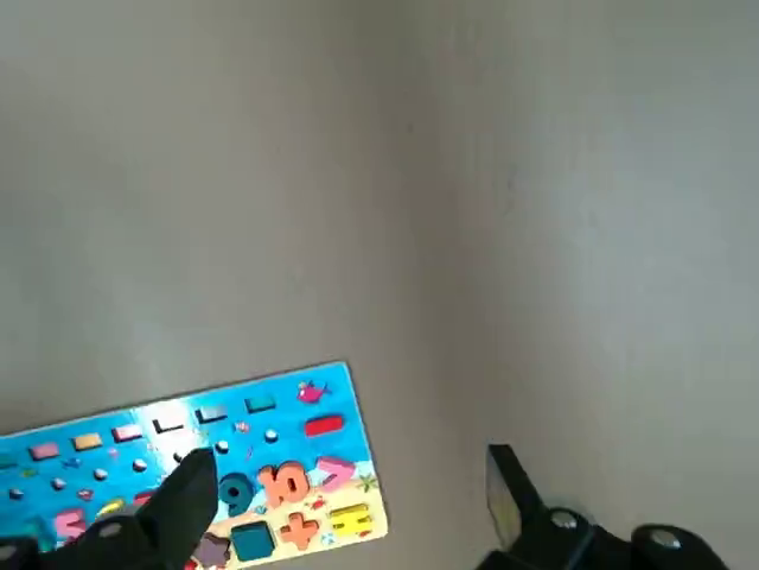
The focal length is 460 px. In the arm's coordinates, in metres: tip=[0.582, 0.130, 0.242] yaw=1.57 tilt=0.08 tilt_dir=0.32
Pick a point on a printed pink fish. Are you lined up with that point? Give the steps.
Printed pink fish: pixel (310, 394)
Going straight down, the gripper lands at: (364, 297)
Error right in the picture ≈ -0.048 m
Error up in the picture ≈ -0.085 m
Picture right, in the arm's axes = (cos(yaw), sin(yaw)) = (cos(1.57), sin(1.57)) = (0.001, 1.000)
Picture up, in the arm's axes = (-sin(yaw), cos(yaw)) = (-1.000, 0.001)
Move = error right × picture right + error up × picture up = -0.048 × (0.001, 1.000) + (-0.085) × (-1.000, 0.001) = (0.085, -0.048) m
Target = tip + move = (0.582, 0.130) + (0.085, -0.048) = (0.667, 0.082) m
Length of the move = √(0.085² + (-0.048)²) = 0.098 m
Lined up (within 0.02 m)? 0.098 ≥ 0.02, so no
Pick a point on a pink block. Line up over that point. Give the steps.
Pink block: pixel (340, 469)
Going straight down, the gripper lands at: (364, 297)
Error right in the picture ≈ -0.024 m
Error up in the picture ≈ -0.157 m
Picture right, in the arm's axes = (cos(yaw), sin(yaw)) = (cos(1.57), sin(1.57)) = (0.001, 1.000)
Picture up, in the arm's axes = (-sin(yaw), cos(yaw)) = (-1.000, 0.001)
Move = error right × picture right + error up × picture up = -0.024 × (0.001, 1.000) + (-0.157) × (-1.000, 0.001) = (0.157, -0.024) m
Target = tip + move = (0.582, 0.130) + (0.157, -0.024) = (0.739, 0.106) m
Length of the move = √(0.157² + (-0.024)²) = 0.159 m
Lined up before moving (within 0.02 m)? 0.159 ≥ 0.02, so no
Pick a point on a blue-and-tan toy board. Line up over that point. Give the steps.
Blue-and-tan toy board: pixel (299, 487)
Going straight down, the gripper lands at: (364, 297)
Error right in the picture ≈ -0.061 m
Error up in the picture ≈ -0.173 m
Picture right, in the arm's axes = (cos(yaw), sin(yaw)) = (cos(1.57), sin(1.57)) = (0.001, 1.000)
Picture up, in the arm's axes = (-sin(yaw), cos(yaw)) = (-1.000, 0.001)
Move = error right × picture right + error up × picture up = -0.061 × (0.001, 1.000) + (-0.173) × (-1.000, 0.001) = (0.173, -0.061) m
Target = tip + move = (0.582, 0.130) + (0.173, -0.061) = (0.755, 0.069) m
Length of the move = √(0.173² + (-0.061)²) = 0.183 m
Lined up before moving (within 0.02 m)? 0.183 ≥ 0.02, so no
